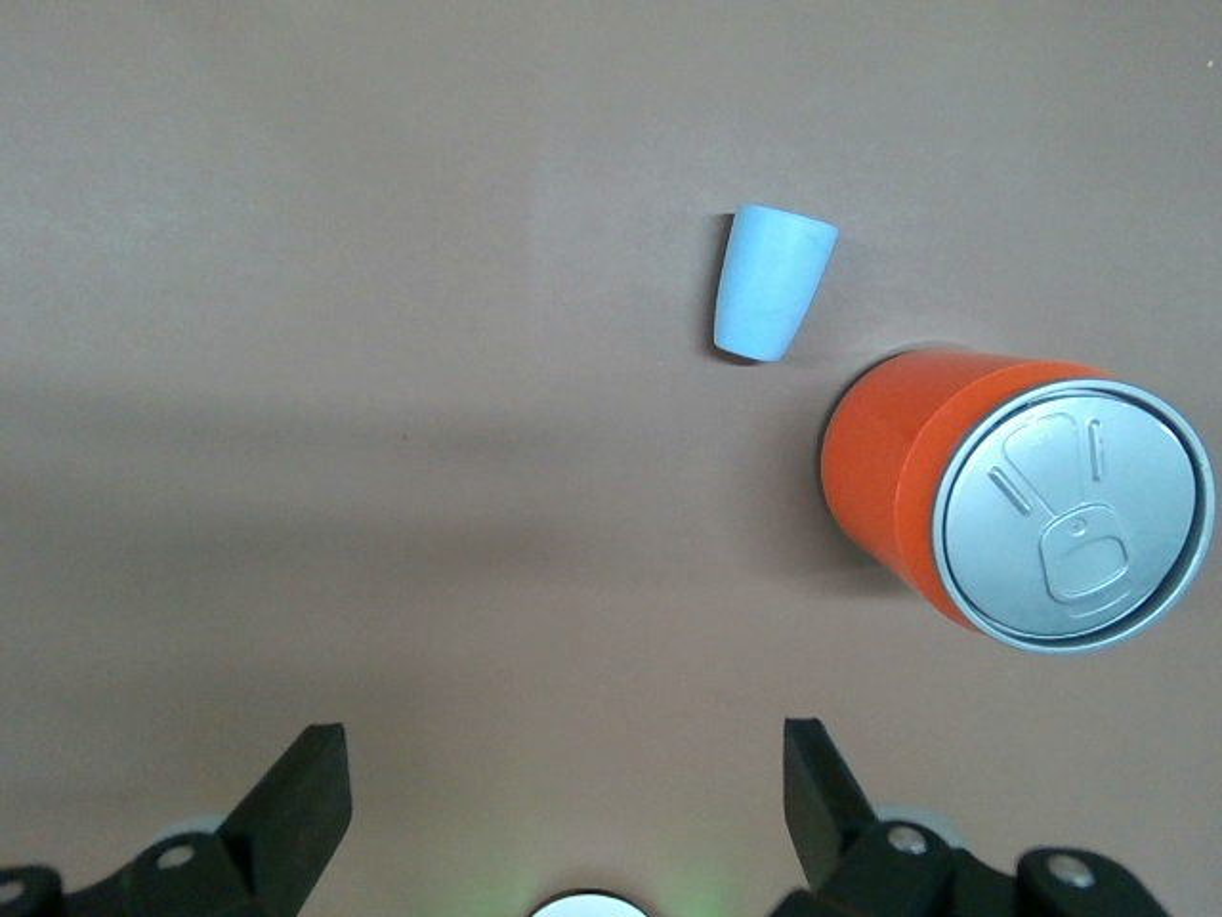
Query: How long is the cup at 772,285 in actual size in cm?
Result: 10.9 cm
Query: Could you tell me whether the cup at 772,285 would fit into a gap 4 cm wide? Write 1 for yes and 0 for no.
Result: 0
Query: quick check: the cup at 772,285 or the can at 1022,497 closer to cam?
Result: The can
